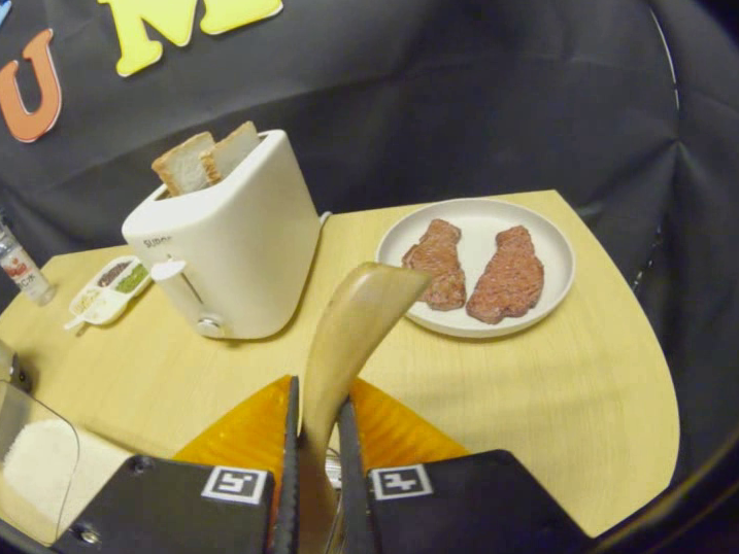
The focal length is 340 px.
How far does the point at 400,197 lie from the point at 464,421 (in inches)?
17.94

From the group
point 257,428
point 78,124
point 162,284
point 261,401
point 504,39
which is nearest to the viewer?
point 257,428

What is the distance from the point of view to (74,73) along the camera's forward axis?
33.7cm

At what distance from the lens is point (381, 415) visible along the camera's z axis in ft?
0.373

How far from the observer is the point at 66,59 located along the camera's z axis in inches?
11.93

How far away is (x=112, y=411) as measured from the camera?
24.7 cm

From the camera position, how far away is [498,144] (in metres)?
0.494

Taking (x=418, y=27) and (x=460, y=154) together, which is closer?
(x=418, y=27)

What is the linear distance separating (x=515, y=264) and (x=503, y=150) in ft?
1.027

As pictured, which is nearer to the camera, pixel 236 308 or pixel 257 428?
pixel 257 428

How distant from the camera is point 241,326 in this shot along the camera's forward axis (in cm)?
29.6

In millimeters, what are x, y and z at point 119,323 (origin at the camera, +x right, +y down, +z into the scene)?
(-344, 85, 360)

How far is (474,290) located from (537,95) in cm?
41.7

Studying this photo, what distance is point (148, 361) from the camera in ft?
0.991

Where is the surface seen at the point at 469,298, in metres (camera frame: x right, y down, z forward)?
(0.095, 0.024, 0.302)

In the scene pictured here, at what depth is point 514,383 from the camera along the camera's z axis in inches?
9.03

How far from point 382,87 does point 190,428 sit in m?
0.564
